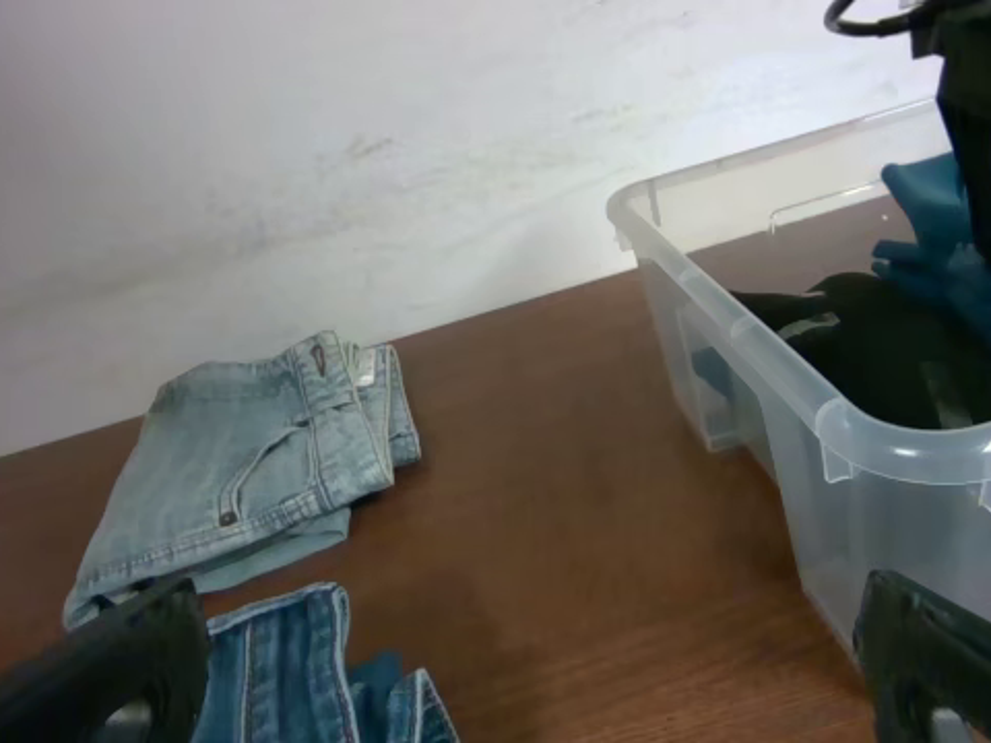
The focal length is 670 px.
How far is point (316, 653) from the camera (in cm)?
24.5
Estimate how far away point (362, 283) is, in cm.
60.9
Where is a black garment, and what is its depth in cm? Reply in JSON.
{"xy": [913, 368], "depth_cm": 29.4}
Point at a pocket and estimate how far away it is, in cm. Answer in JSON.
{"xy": [271, 477], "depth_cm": 41.7}
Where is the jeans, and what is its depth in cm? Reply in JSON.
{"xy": [279, 434], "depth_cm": 47.3}
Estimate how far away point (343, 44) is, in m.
0.521
